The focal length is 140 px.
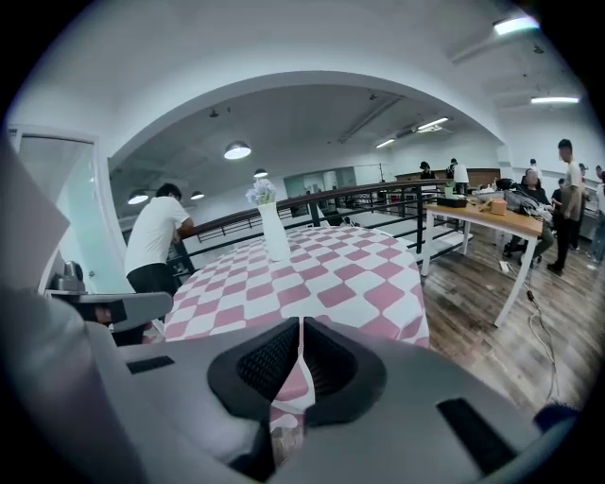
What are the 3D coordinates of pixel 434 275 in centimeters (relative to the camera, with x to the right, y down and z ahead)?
(143.4, 31.2, 121.4)

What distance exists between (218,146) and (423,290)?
5628 millimetres

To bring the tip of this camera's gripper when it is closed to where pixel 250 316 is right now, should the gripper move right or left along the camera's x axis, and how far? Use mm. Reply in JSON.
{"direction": "left", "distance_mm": 119}

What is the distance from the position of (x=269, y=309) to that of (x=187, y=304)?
32.1 cm

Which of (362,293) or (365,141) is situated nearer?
(362,293)

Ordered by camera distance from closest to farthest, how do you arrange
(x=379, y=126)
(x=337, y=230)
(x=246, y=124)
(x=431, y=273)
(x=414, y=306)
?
1. (x=414, y=306)
2. (x=337, y=230)
3. (x=431, y=273)
4. (x=246, y=124)
5. (x=379, y=126)

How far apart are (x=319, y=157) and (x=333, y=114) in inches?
82.56

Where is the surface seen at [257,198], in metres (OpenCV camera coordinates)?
(-0.169, -0.180, 0.507)

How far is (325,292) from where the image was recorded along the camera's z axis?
34.6 cm

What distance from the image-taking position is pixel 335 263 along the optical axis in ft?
1.558

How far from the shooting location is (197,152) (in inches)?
128.60

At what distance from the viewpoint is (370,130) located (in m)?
4.374

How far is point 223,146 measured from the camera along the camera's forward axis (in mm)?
3578

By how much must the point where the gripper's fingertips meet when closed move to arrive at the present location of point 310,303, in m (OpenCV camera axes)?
(0.025, 0.080, 0.213)

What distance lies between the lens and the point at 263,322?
0.287m

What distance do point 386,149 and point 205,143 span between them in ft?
24.042

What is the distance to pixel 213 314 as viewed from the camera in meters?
0.333

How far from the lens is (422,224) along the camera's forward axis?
1.401 metres

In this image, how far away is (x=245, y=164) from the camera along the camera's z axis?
5.002m

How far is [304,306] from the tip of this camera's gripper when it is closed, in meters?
0.225

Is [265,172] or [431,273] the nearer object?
[431,273]

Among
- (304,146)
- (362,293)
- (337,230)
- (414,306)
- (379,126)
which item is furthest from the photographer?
(304,146)

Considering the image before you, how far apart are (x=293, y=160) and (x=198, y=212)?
4526 mm

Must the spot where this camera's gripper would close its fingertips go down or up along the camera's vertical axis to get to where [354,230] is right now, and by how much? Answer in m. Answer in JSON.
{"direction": "up", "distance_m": 0.147}

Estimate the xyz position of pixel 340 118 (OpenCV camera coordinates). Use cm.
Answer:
(123.0, -414.0, 360.9)

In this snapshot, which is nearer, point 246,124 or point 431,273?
point 431,273

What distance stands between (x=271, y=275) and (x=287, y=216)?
6.361 meters
